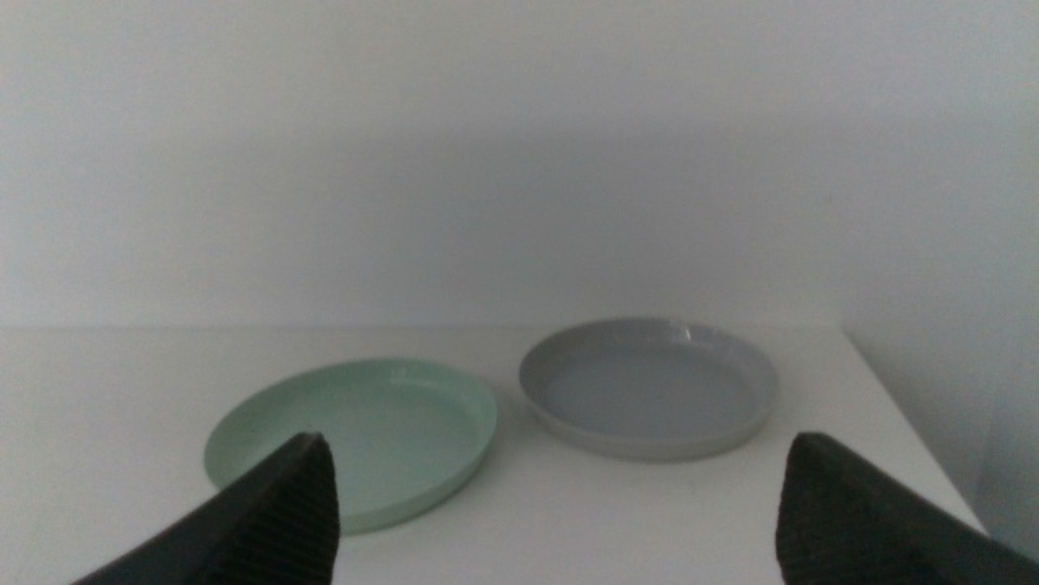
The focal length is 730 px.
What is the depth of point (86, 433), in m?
0.497
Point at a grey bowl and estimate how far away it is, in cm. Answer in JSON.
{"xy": [651, 389], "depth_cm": 55.0}
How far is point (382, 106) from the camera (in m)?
0.598
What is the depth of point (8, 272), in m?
0.688
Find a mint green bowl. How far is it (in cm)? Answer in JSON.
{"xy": [401, 413], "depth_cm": 52.1}
